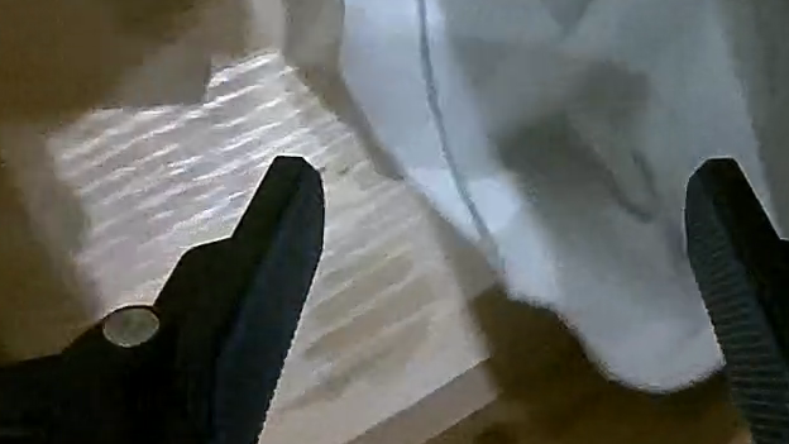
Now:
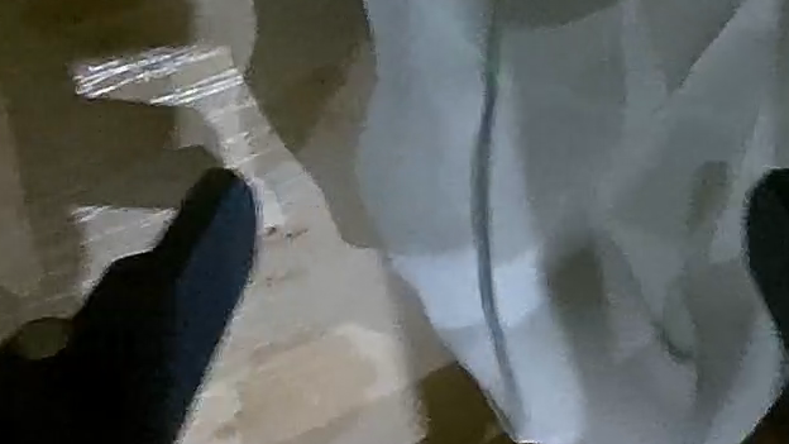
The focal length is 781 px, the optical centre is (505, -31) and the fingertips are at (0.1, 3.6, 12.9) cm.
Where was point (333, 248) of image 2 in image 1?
[375, 182]
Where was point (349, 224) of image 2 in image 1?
[381, 162]
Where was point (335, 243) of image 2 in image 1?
[376, 178]
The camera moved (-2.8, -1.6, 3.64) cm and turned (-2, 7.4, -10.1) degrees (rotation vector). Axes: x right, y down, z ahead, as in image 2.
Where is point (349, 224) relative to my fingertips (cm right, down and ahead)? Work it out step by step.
Match in image 1: (381, 162)
Lens distortion: small
With the camera's turn undone = (381, 162) rotated by (2, -7.4, 10.1) degrees = (246, 105)
Parallax in y = 105 - 224 = -119 px
Pixels from centre = 105 - (-31) = 136 px
Depth = (focal length × move down - pixels from centre × move ahead) / parallax = (781 × (-1.6) - 136 × 3.64) / (-119) = (-1249.6 - 495.04) / (-119) = -1744.64 / (-119) = 14.7 cm
Right of the camera ≈ -3.1 cm
Down from the camera ≈ 5.0 cm
From the fingertips = (right, down, depth) - fingertips = (-3.1, 5.0, 14.7) - (0.1, 3.6, 12.9) = (-3.2, 1.4, 1.8) cm
Would the fingertips close on that exact spot? maybe
